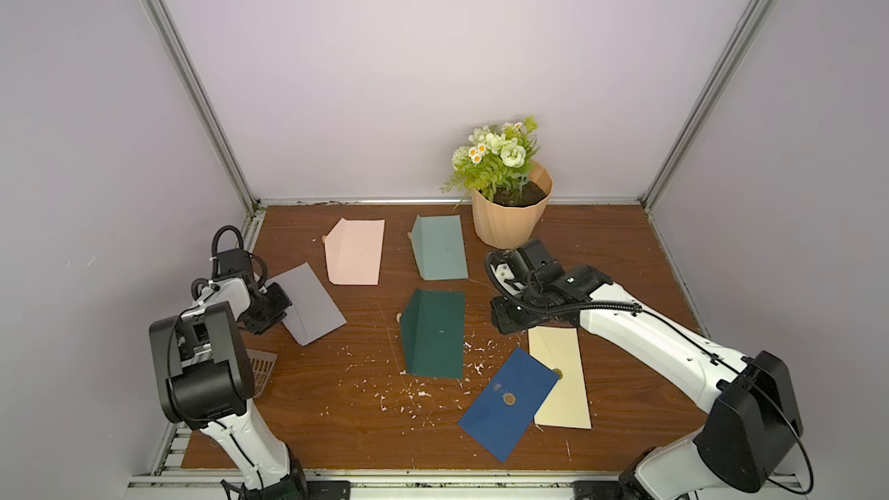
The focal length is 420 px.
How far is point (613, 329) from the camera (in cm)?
53.6
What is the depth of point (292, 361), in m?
0.935
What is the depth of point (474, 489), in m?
0.776
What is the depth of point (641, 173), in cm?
117.9
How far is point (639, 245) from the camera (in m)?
1.143
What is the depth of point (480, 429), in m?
0.831
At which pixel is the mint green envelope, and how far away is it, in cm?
(439, 241), 113.6 cm
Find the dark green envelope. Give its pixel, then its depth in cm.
(433, 320), 99.9 cm
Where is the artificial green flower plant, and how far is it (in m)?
(494, 163), 0.900 m
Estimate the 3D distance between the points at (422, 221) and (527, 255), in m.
0.582
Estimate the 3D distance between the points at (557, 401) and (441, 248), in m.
0.464
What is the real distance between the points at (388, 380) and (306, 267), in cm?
38.3
